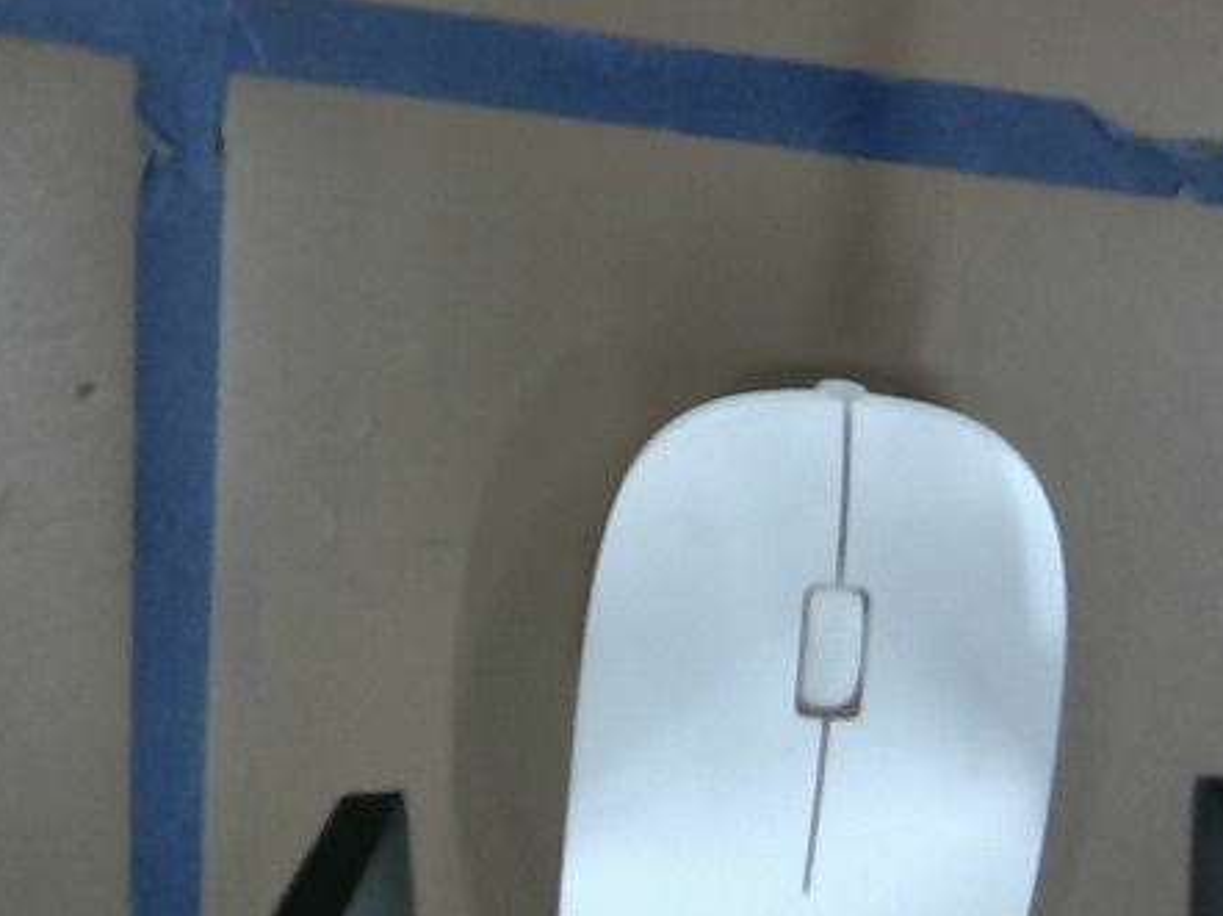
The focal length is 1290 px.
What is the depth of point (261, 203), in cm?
14.9
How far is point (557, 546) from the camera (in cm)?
16.4
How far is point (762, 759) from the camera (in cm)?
14.9
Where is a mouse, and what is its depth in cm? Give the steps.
Pixel: (823, 646)
Endpoints: (579, 685), (1059, 725)
Span in the image = √((1059 − 579)² + (725 − 685)²) = 482 px
True span ≈ 5.6 cm
Depth = focal length × true span ÷ span in the image = 1290 × 5.6 ÷ 482 = 15.0 cm
